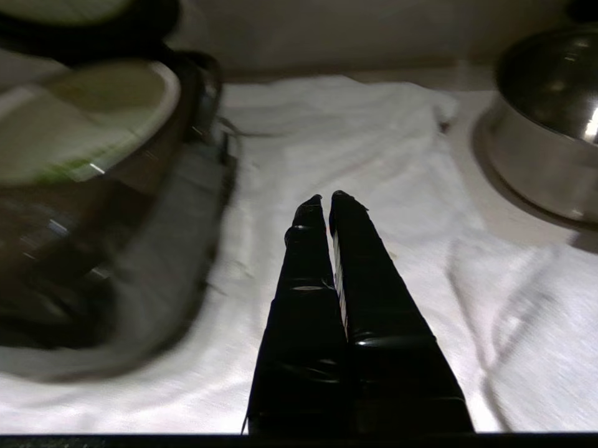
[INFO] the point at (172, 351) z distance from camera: 38.2 centimeters
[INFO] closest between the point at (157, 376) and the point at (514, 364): the point at (514, 364)
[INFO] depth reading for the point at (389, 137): 53.7 centimeters
